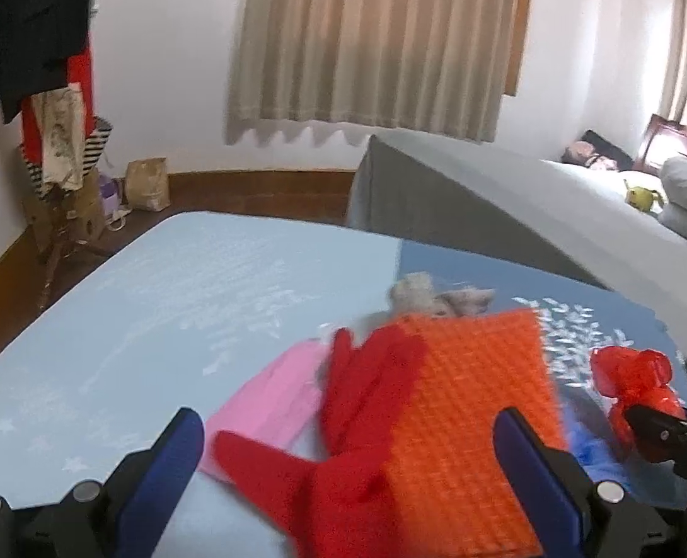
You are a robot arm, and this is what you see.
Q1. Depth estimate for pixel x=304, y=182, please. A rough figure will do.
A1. ~212 cm.

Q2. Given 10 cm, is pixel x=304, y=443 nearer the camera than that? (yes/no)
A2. No.

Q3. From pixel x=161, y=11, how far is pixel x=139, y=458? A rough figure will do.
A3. ~209 cm.

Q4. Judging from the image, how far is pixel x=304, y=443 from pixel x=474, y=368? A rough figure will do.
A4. ~10 cm.

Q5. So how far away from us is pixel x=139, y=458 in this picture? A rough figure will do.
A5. ~8 cm.

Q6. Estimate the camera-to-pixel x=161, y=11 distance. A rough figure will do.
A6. ~141 cm.

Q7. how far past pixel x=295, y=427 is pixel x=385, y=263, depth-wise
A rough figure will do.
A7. ~19 cm.

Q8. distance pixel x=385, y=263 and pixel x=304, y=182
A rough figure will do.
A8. ~185 cm.

